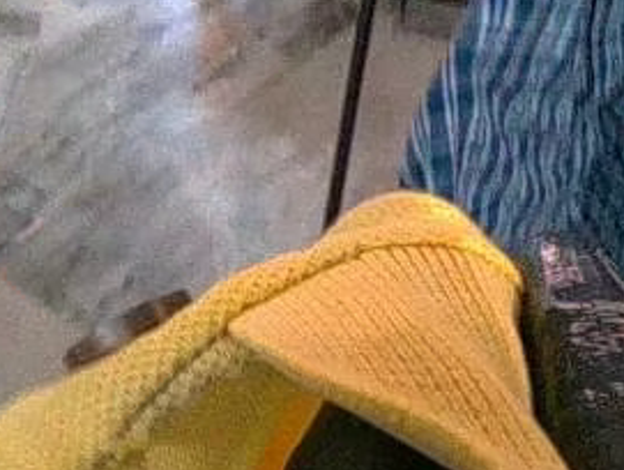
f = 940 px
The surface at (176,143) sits 4 feet from the camera.
